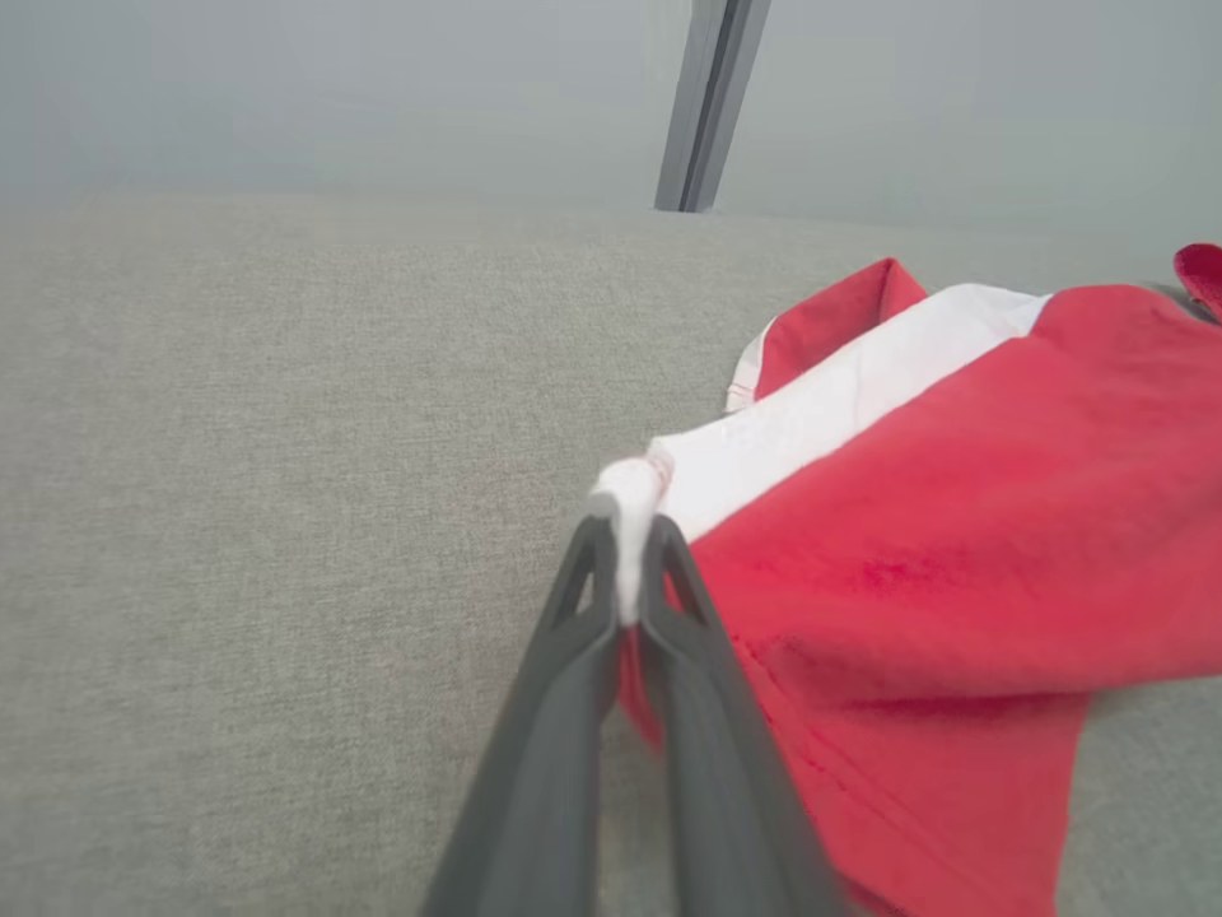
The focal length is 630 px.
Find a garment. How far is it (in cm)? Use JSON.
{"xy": [1032, 498], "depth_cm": 15.3}
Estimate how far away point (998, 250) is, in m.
0.41
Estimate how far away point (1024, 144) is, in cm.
68.5
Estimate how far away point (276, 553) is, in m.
0.16
